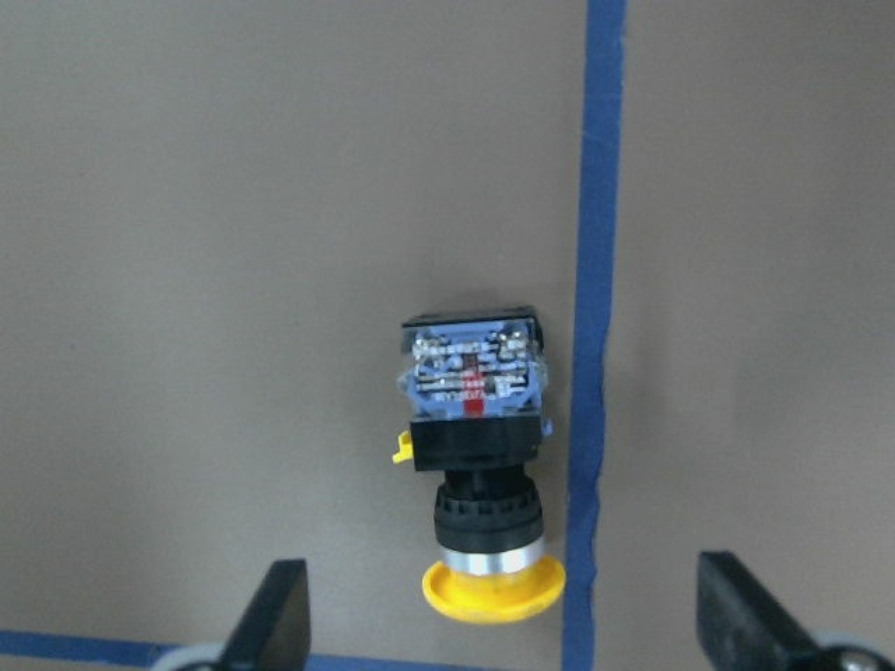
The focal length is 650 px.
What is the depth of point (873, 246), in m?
0.167
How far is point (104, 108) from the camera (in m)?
0.184
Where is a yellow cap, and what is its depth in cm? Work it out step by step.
Position in the image: (501, 597)
Opposite edges: (424, 595), (562, 588)
Span in the image = √((562 - 424)² + (595 - 588)²) = 138 px
True span ≈ 3.6 cm
Depth = focal length × true span / span in the image = 650 × 3.6 / 138 = 17.0 cm
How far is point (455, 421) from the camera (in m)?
0.158
